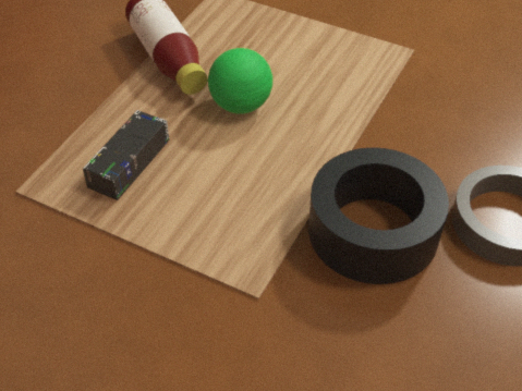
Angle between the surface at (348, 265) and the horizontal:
90 deg
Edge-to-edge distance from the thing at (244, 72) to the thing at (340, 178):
11.7 centimetres
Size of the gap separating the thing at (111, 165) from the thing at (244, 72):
5.5 centimetres
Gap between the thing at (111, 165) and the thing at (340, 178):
16.5 centimetres
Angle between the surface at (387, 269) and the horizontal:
90 deg
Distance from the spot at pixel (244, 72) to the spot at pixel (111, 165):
15.7 centimetres
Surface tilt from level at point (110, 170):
0 deg
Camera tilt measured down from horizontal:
48 deg
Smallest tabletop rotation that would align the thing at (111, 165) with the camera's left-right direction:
63 deg
